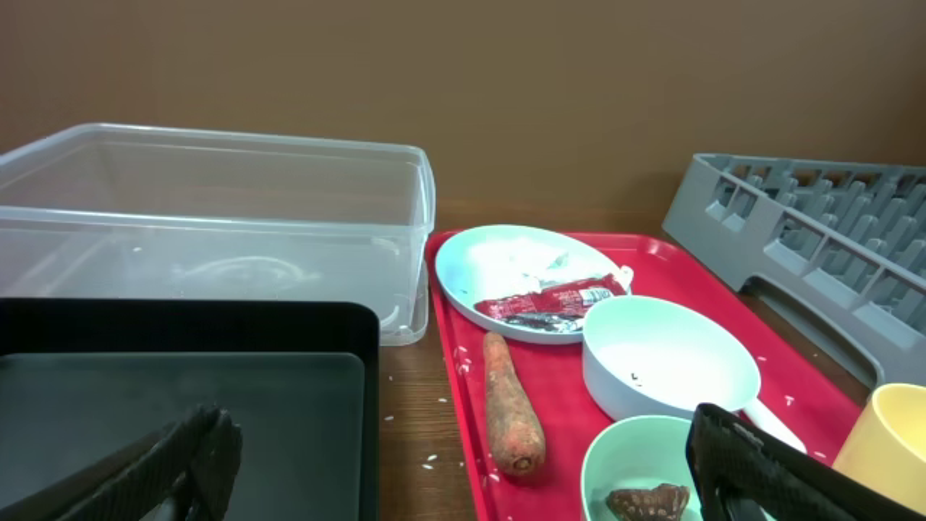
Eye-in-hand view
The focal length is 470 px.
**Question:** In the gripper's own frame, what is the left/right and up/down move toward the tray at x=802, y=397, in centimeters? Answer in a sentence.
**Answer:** Go 26.6 cm to the right and 18.3 cm down.

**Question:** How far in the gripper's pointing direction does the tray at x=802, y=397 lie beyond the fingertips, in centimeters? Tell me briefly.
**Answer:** The tray at x=802, y=397: 21.1 cm.

